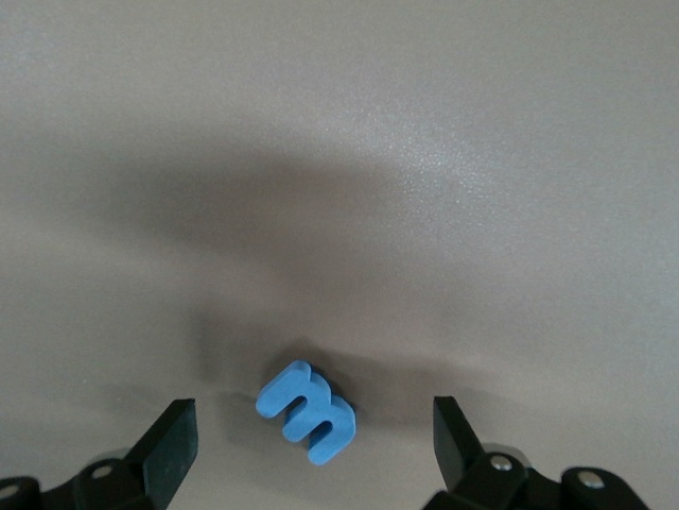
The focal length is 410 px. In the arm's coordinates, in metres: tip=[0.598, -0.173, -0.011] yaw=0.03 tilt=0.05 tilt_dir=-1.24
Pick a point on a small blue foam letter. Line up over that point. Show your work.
Small blue foam letter: pixel (321, 408)
Where the gripper would land: (314, 406)
Offset right in the picture ≈ 0.003 m
Offset up in the picture ≈ 0.006 m
Picture right, in the arm's axes = (cos(yaw), sin(yaw)) = (cos(0.03), sin(0.03)) = (1.000, 0.030)
Picture up, in the arm's axes = (-sin(yaw), cos(yaw)) = (-0.030, 1.000)
Move = offset right * picture right + offset up * picture up = 0.003 * (1.000, 0.030) + 0.006 * (-0.030, 1.000) = (0.003, 0.006) m
New position = tip + move = (0.598, -0.173) + (0.003, 0.006) = (0.601, -0.167) m
Length of the move = sqrt(0.003^2 + 0.006^2) = 0.007 m
Lined up before the move (within 0.02 m)? 0.007 < 0.02, so yes
